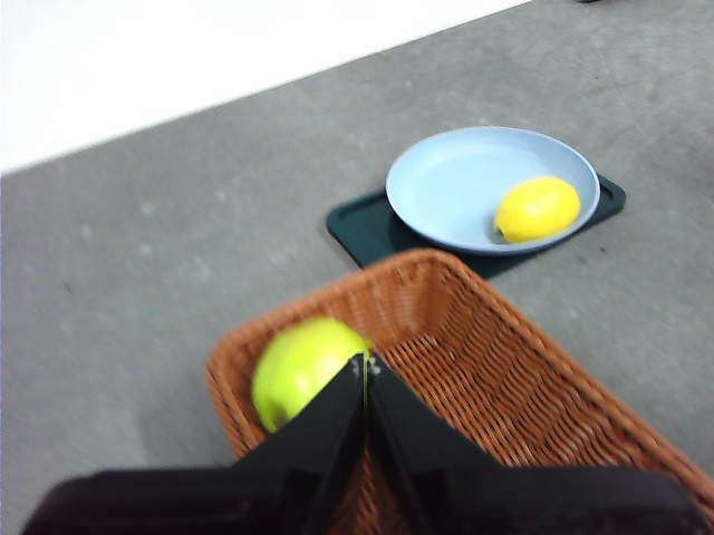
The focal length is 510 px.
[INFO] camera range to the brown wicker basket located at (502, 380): 34.3 cm
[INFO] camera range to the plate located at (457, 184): 54.3 cm
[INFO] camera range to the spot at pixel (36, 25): 57.6 cm
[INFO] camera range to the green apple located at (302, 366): 29.7 cm
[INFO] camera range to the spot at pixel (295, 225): 52.6 cm
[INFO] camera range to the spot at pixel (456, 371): 37.0 cm
